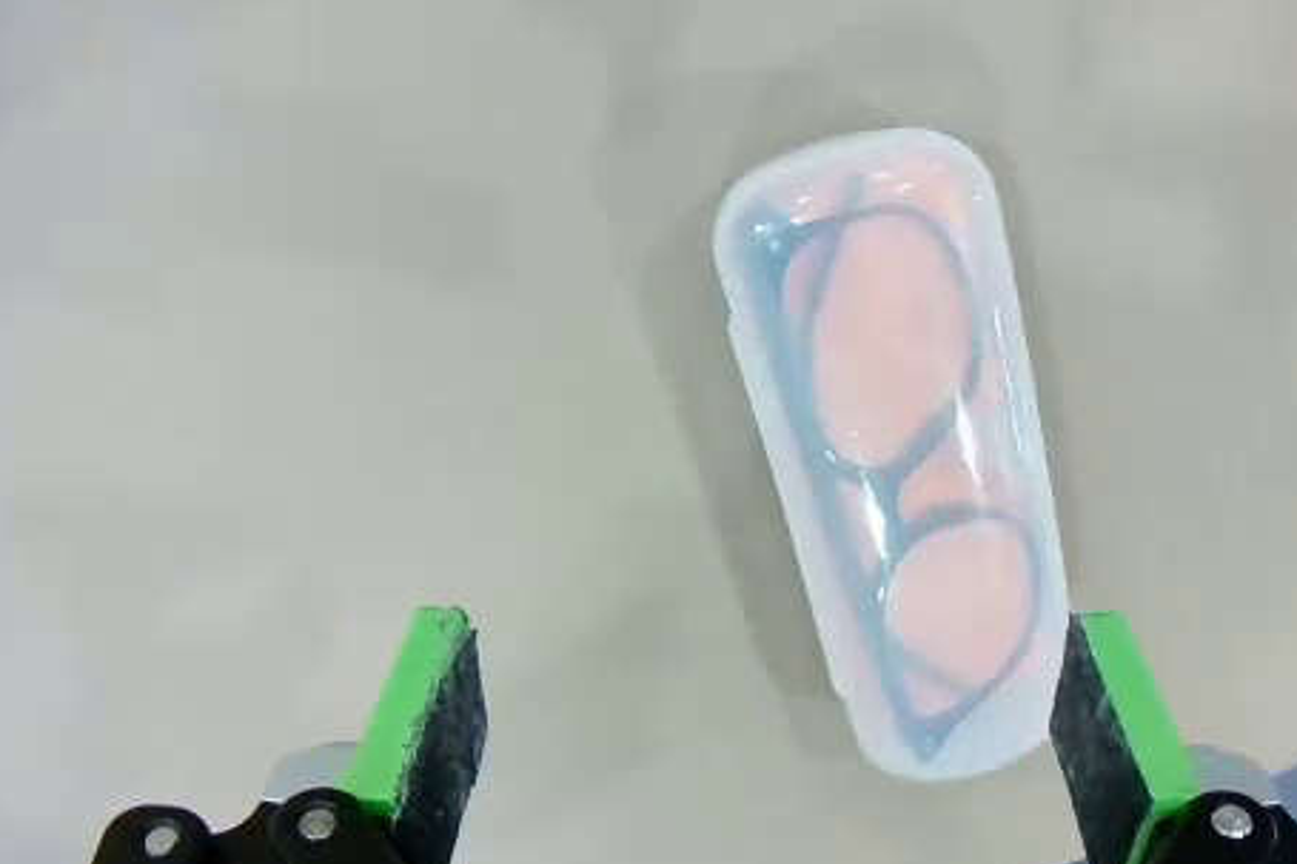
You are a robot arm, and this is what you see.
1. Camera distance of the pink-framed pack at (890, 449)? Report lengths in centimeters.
24.7
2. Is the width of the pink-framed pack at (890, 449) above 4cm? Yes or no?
Yes.
